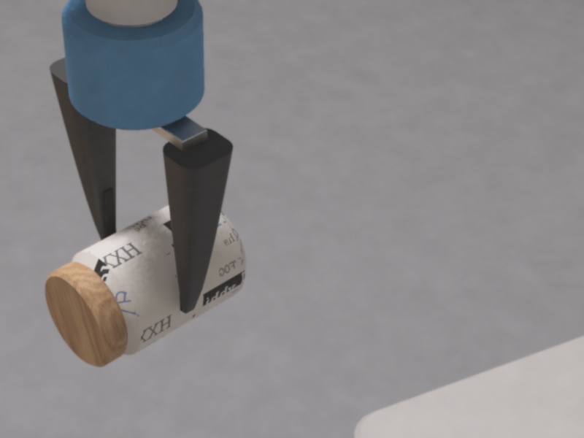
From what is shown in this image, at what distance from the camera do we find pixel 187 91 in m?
0.615

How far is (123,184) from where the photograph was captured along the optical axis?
2.460 metres

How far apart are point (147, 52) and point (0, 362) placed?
5.155ft

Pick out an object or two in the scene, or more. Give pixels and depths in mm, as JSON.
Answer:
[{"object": "jar", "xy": [135, 288], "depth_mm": 678}]

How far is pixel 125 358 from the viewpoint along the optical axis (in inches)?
82.87

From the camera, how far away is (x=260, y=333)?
2170 millimetres

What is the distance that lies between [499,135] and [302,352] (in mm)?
766

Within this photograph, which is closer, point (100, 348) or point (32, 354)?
point (100, 348)

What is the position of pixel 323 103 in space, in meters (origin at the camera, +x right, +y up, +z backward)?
(0.064, 0.237, -2.718)

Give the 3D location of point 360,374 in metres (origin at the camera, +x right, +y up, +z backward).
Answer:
(0.109, -0.247, -2.113)

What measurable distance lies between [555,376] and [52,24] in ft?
5.688

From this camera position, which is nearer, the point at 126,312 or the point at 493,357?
the point at 126,312

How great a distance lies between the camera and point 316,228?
239.5cm

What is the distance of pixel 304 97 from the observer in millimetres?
2730

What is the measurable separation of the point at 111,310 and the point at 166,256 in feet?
0.139

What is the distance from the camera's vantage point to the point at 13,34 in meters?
2.846

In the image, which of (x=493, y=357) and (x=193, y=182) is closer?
(x=193, y=182)

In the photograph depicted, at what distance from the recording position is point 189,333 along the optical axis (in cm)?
216.0
